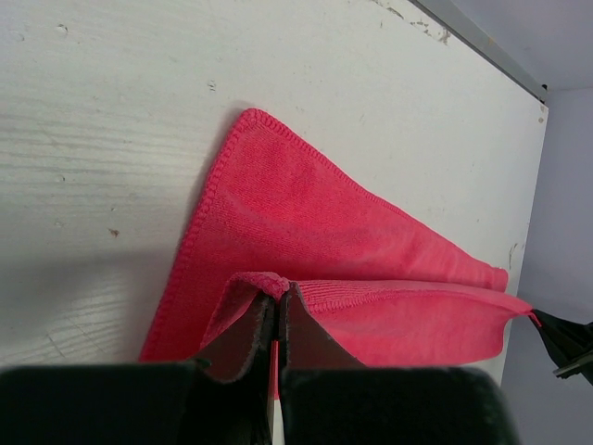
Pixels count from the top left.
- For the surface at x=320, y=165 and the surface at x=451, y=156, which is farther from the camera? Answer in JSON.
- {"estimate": "surface at x=451, y=156"}
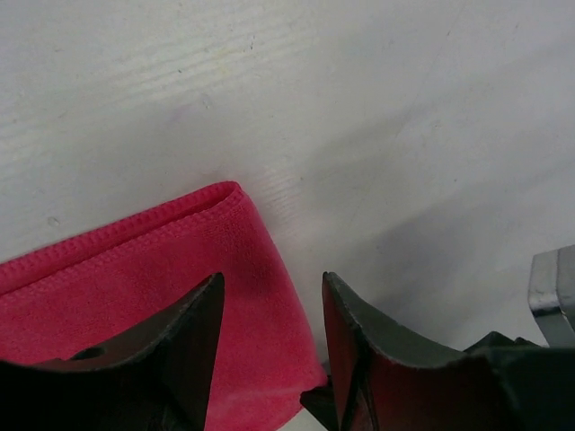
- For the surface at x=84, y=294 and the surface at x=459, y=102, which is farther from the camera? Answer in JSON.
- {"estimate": "surface at x=459, y=102"}
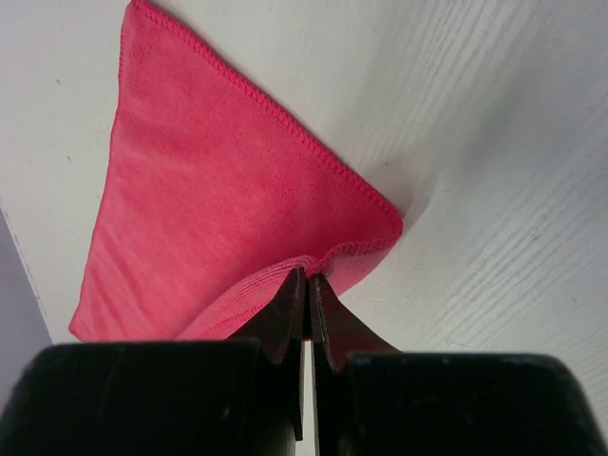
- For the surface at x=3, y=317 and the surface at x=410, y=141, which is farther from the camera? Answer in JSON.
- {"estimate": "surface at x=3, y=317"}
